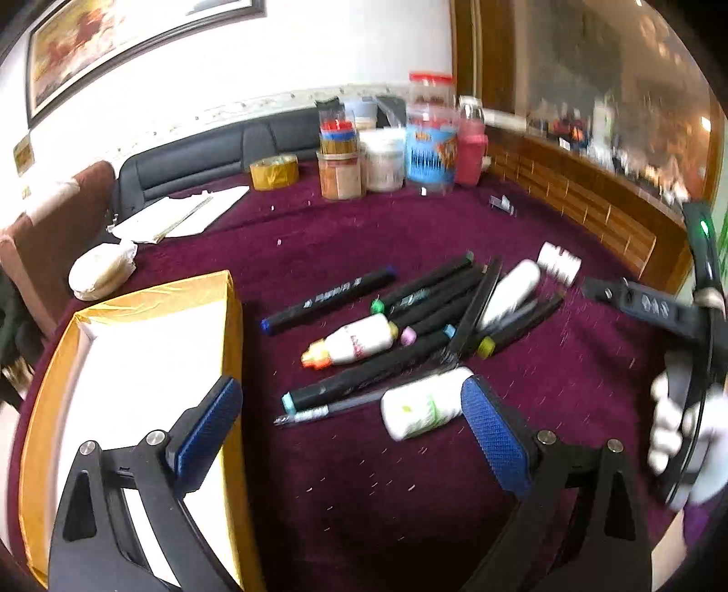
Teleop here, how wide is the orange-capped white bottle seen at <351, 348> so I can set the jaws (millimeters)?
28
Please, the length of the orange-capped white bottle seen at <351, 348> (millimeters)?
77
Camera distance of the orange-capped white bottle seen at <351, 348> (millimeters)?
208
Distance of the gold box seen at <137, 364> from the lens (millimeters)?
215
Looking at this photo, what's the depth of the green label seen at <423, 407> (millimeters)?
159
